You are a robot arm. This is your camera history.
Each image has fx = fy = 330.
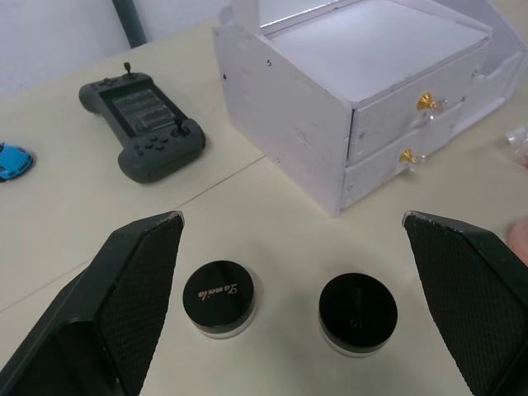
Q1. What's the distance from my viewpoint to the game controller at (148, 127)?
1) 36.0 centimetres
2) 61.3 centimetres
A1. 1

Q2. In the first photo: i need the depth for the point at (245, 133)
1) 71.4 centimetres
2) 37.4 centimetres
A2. 2

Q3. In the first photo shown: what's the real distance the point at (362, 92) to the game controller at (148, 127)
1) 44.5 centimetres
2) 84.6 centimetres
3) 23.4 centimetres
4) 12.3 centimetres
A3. 3

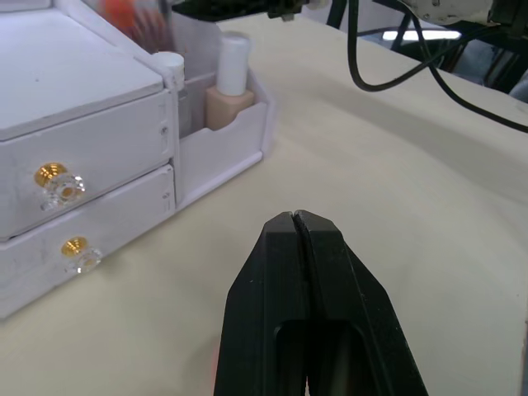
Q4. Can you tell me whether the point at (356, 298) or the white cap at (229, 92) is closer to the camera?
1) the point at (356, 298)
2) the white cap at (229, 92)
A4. 1

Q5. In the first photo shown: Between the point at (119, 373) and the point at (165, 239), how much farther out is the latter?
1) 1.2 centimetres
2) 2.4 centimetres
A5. 2

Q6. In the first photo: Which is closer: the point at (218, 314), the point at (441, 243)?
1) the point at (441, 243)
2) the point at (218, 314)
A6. 1

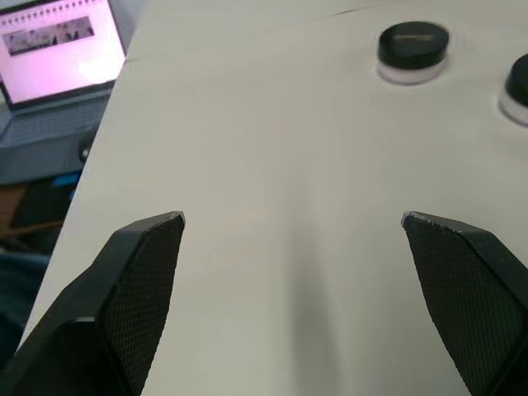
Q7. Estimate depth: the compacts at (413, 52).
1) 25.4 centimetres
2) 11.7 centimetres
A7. 1

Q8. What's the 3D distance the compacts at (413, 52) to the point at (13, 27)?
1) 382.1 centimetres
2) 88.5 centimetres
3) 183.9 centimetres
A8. 2

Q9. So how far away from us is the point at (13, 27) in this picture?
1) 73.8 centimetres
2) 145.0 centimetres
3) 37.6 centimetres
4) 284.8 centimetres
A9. 1

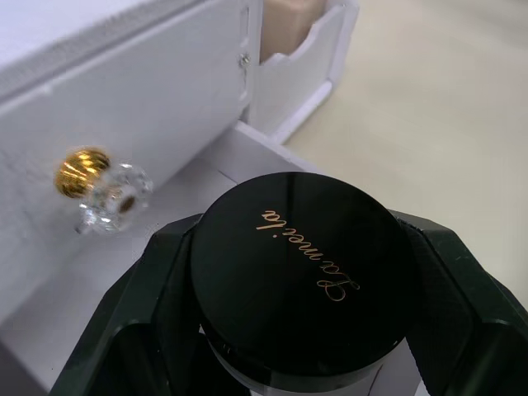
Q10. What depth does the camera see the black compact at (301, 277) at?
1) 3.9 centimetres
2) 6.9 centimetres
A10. 2

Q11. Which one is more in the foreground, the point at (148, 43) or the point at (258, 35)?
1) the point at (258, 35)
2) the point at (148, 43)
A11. 2

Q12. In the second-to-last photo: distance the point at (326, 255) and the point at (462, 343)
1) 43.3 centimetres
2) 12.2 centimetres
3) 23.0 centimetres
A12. 2

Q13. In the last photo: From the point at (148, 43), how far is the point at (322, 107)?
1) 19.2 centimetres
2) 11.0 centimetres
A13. 1

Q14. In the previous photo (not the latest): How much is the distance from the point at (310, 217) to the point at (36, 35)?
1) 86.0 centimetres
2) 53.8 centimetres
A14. 1

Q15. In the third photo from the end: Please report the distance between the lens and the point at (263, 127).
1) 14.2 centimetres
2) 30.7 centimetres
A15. 2

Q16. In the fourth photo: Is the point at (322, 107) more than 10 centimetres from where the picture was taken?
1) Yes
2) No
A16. 1

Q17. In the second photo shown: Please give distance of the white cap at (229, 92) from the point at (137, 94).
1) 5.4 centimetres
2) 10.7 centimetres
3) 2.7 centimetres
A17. 2

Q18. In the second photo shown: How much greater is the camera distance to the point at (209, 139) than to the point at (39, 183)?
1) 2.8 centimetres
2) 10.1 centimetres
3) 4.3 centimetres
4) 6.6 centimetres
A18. 2

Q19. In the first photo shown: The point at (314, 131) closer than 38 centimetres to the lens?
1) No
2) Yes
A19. 2

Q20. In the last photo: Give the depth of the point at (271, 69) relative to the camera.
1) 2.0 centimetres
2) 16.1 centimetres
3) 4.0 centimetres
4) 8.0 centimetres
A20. 2

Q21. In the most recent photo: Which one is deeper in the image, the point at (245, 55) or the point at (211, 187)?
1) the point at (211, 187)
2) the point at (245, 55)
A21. 1

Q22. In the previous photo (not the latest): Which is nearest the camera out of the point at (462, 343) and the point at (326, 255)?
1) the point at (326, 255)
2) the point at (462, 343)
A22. 2

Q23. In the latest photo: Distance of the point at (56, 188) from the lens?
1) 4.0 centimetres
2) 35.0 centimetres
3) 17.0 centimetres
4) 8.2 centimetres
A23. 4

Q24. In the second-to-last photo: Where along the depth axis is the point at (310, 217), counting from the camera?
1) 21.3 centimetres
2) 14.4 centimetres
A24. 1

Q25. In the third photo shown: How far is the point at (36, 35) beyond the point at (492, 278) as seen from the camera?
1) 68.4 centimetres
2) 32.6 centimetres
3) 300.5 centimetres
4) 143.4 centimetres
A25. 1

